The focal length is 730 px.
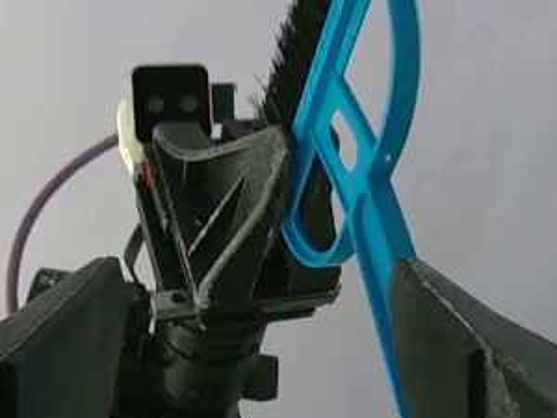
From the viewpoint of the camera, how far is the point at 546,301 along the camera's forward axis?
78.1 centimetres

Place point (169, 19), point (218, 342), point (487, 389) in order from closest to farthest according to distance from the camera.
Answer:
point (487, 389) → point (218, 342) → point (169, 19)

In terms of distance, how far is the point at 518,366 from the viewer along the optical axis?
0.092m

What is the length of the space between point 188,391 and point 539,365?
29.4cm

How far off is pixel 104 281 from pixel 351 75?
1.993ft

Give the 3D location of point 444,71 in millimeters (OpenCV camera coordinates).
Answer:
(166, -138, 729)

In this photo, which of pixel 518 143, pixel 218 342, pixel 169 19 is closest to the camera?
pixel 218 342

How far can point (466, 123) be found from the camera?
0.740 metres

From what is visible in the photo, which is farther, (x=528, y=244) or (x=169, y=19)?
(x=528, y=244)

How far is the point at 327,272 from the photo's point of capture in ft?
0.948

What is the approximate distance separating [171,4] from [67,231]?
0.815 ft

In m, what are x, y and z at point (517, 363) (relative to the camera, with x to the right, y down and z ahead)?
(0.030, 0.020, 0.094)

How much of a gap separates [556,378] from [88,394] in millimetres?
74

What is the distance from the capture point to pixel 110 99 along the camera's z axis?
70.0 cm

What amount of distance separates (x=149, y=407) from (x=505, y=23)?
0.540m

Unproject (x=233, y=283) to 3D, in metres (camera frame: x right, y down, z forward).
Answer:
(-0.017, 0.027, 0.272)

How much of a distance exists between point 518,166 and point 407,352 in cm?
65.7

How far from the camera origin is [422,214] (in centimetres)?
75.0

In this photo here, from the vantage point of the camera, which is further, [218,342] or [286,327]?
[286,327]

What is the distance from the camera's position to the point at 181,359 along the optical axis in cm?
35.4

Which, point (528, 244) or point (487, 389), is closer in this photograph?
point (487, 389)

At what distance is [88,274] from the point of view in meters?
0.135

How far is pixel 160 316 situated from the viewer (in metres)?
0.289
